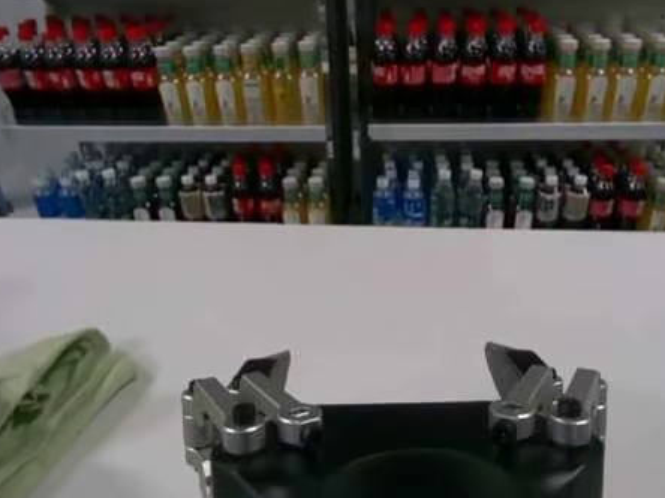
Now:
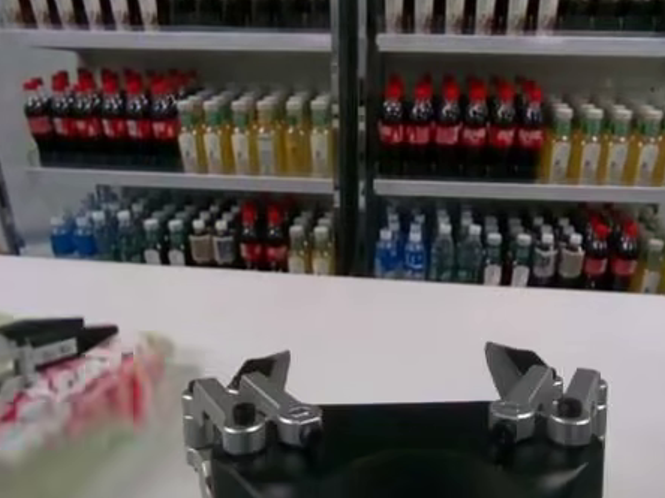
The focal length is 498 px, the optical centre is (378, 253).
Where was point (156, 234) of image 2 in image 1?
[144, 191]
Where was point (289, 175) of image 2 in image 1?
[279, 124]
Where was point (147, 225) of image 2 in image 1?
[134, 182]
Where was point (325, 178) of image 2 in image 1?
[317, 125]
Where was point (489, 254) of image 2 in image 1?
[490, 200]
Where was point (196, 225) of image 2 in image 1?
[185, 180]
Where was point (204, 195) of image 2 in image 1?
[191, 148]
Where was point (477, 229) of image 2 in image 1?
[477, 173]
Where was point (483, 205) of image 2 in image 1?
[483, 148]
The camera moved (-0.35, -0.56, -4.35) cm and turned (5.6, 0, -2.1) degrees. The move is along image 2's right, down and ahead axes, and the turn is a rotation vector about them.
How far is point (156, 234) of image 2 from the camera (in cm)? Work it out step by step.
Same point in image 1: (144, 191)
Lens distortion: small
With the camera's turn undone = (144, 191) rotated by (-5.6, 0, 2.1) degrees = (147, 232)
Parallax in x = 147 - 156 = -9 px, too small to triangulate
Depth by eye ≈ 143.4 cm
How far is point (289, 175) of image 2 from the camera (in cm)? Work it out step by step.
Same point in image 1: (279, 124)
Lens distortion: small
With the camera's turn undone = (279, 124) rotated by (-5.6, 0, 2.1) degrees = (285, 171)
Parallax in x = 285 - 289 = -4 px, too small to triangulate
Depth by eye ≈ 134.7 cm
